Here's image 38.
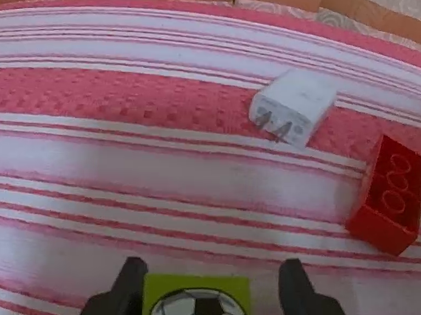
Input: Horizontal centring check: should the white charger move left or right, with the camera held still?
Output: Left.
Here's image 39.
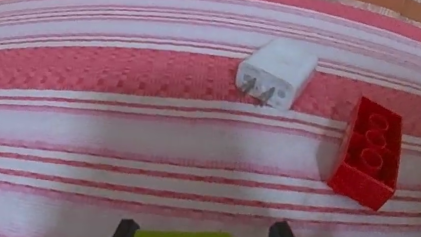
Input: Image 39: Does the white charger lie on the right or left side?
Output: Right.
